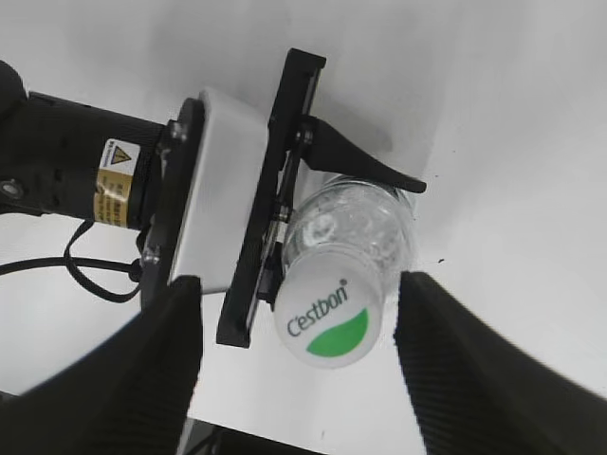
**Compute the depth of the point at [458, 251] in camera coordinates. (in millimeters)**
315 millimeters

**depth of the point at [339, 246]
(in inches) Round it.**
6 inches

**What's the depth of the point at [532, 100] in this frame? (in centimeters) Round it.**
28 centimeters

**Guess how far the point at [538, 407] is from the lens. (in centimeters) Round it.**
7 centimeters

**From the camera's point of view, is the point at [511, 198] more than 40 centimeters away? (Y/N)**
N

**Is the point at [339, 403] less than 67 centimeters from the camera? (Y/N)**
Y

